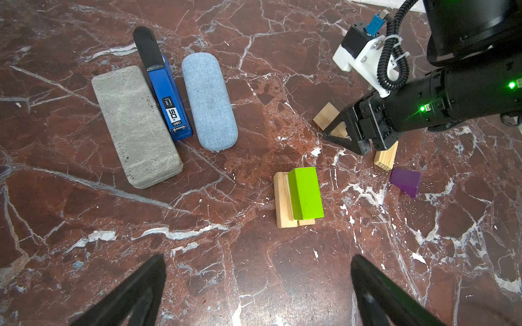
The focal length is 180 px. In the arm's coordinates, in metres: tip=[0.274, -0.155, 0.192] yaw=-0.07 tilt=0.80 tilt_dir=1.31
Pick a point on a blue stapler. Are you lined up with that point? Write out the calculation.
Blue stapler: pixel (165, 92)
Going straight down, the gripper lands at: (233, 241)
Offset right in the picture ~ -0.105 m
Offset up in the picture ~ 0.189 m
Picture right, in the arm's axes = (cos(yaw), sin(yaw)) = (cos(-0.07), sin(-0.07)) = (0.998, -0.070)
Picture up, in the arm's axes = (-sin(yaw), cos(yaw)) = (0.070, 0.998)
Move = offset right * picture right + offset up * picture up = -0.105 * (0.998, -0.070) + 0.189 * (0.070, 0.998) = (-0.092, 0.196) m
Goal = tip + move = (0.274, -0.155) + (-0.092, 0.196) = (0.182, 0.041) m
Length of the move = sqrt((-0.092)**2 + 0.196**2) = 0.217 m
Lined up (within 0.02 m)? 0.217 >= 0.02, so no
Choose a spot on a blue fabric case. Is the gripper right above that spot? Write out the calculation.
Blue fabric case: pixel (214, 120)
Going straight down, the gripper lands at: (233, 241)
Offset right in the picture ~ -0.035 m
Offset up in the picture ~ 0.158 m
Picture right, in the arm's axes = (cos(yaw), sin(yaw)) = (cos(-0.07), sin(-0.07)) = (0.998, -0.070)
Picture up, in the arm's axes = (-sin(yaw), cos(yaw)) = (0.070, 0.998)
Move = offset right * picture right + offset up * picture up = -0.035 * (0.998, -0.070) + 0.158 * (0.070, 0.998) = (-0.024, 0.160) m
Goal = tip + move = (0.274, -0.155) + (-0.024, 0.160) = (0.250, 0.005) m
Length of the move = sqrt((-0.024)**2 + 0.160**2) = 0.162 m
Lined up (within 0.02 m)? 0.162 >= 0.02, so no
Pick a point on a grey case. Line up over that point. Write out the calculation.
Grey case: pixel (144, 144)
Going straight down, the gripper lands at: (233, 241)
Offset right in the picture ~ -0.125 m
Offset up in the picture ~ 0.118 m
Picture right, in the arm's axes = (cos(yaw), sin(yaw)) = (cos(-0.07), sin(-0.07)) = (0.998, -0.070)
Picture up, in the arm's axes = (-sin(yaw), cos(yaw)) = (0.070, 0.998)
Move = offset right * picture right + offset up * picture up = -0.125 * (0.998, -0.070) + 0.118 * (0.070, 0.998) = (-0.116, 0.127) m
Goal = tip + move = (0.274, -0.155) + (-0.116, 0.127) = (0.158, -0.028) m
Length of the move = sqrt((-0.116)**2 + 0.127**2) = 0.172 m
Lined up before the move (within 0.02 m)? 0.172 >= 0.02, so no
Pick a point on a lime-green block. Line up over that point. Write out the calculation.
Lime-green block: pixel (305, 194)
Going straight down, the gripper lands at: (233, 241)
Offset right in the picture ~ 0.082 m
Offset up in the picture ~ 0.055 m
Picture right, in the arm's axes = (cos(yaw), sin(yaw)) = (cos(-0.07), sin(-0.07)) = (0.998, -0.070)
Picture up, in the arm's axes = (-sin(yaw), cos(yaw)) = (0.070, 0.998)
Move = offset right * picture right + offset up * picture up = 0.082 * (0.998, -0.070) + 0.055 * (0.070, 0.998) = (0.086, 0.049) m
Goal = tip + move = (0.274, -0.155) + (0.086, 0.049) = (0.360, -0.106) m
Length of the move = sqrt(0.086**2 + 0.049**2) = 0.099 m
Lined up before the move (within 0.02 m)? 0.099 >= 0.02, so no
